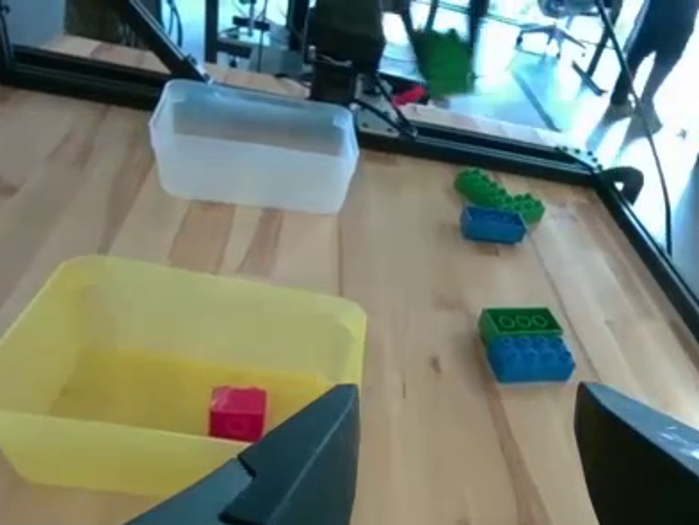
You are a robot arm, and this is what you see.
Input: For the blue block at pixel (530, 358), what's the left/right correction for the gripper?
Output: I'd say 6.9cm to the right.
Input: How far are the tips of the gripper jaws from the green two-by-four brick at pixel (511, 321)?
Output: 37.8cm, roughly.
Input: how far is the yellow tray at pixel (136, 335) in front of gripper along the direction its pointing
Output: About 25.9cm along the axis.
Input: hmm, the yellow tray at pixel (136, 335)... left of my hand or right?
Output: My answer: left.
Input: Say whether the arm needs to shift left or right to align with the red block at pixel (239, 403).
Output: From what I can see, left.
Input: How far away along the pointing direction is the blue block at pixel (530, 358) from the gripper fingertips?
Output: Estimated 31.8cm.
